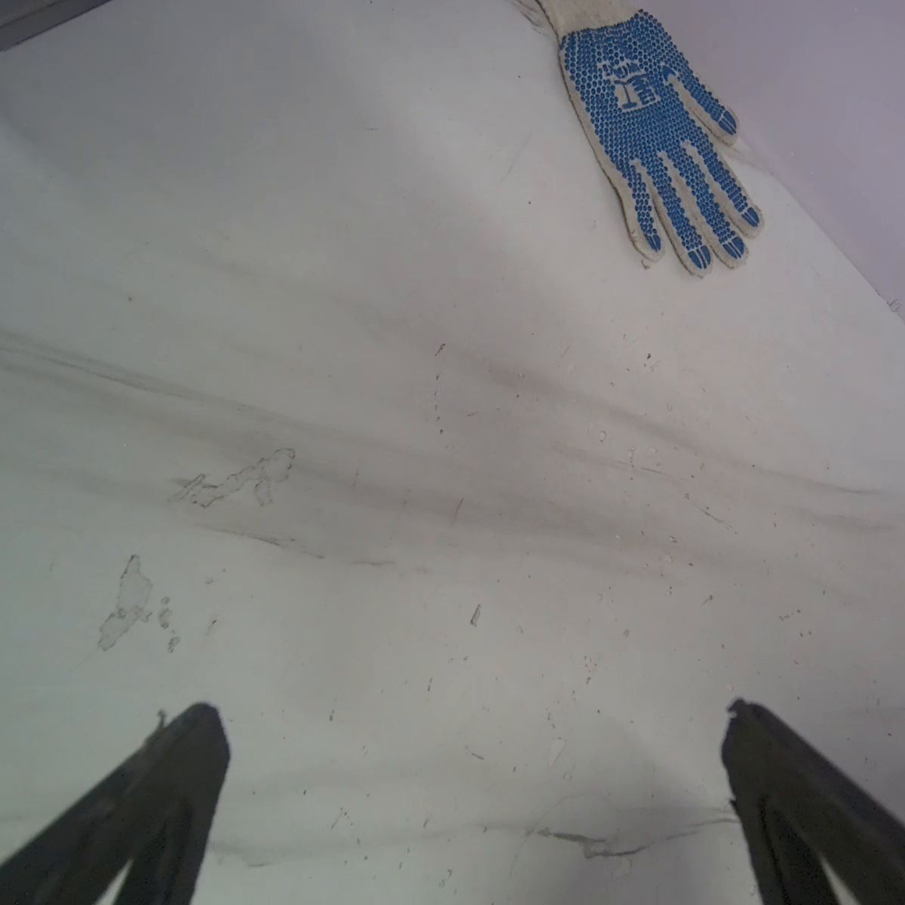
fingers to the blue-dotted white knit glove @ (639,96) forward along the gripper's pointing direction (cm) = 35
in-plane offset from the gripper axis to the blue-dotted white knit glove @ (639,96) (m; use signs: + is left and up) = -0.11, 0.13
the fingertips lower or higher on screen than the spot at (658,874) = higher
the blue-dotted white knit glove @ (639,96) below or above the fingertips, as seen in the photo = above
